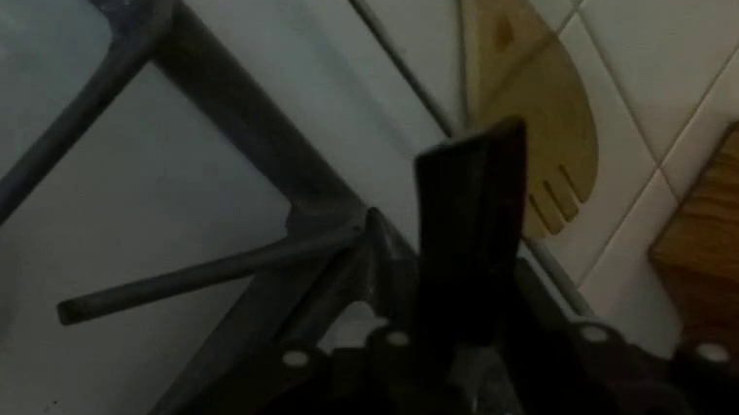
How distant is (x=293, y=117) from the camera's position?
249 mm

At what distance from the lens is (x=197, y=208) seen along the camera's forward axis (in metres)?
0.26

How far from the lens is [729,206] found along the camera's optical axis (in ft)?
1.27

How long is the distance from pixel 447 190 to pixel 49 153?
0.347ft

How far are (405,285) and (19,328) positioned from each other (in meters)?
0.15

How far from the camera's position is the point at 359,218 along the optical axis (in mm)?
260

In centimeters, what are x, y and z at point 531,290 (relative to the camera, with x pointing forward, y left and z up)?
(15.0, -3.3, -1.7)

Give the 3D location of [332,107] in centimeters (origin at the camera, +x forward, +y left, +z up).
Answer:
(25.7, 1.4, 3.6)

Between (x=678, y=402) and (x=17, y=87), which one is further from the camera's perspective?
(x=17, y=87)

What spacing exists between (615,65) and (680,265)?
11.7 centimetres

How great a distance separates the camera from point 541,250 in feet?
1.16

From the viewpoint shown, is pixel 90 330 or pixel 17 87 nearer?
pixel 17 87

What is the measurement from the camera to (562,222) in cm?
33.7

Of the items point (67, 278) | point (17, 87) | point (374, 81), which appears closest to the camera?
point (17, 87)

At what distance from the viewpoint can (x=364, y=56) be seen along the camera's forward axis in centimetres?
25.7

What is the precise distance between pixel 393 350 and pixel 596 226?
27.3 centimetres

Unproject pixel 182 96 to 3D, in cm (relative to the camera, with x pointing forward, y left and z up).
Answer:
(24.0, 6.4, 3.8)

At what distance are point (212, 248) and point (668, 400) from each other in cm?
18.8

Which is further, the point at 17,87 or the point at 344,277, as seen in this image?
the point at 344,277

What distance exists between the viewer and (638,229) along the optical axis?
39.5cm

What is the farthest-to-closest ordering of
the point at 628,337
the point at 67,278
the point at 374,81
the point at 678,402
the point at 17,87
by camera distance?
the point at 628,337, the point at 374,81, the point at 67,278, the point at 17,87, the point at 678,402

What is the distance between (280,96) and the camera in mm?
243

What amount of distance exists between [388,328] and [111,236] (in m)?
0.15
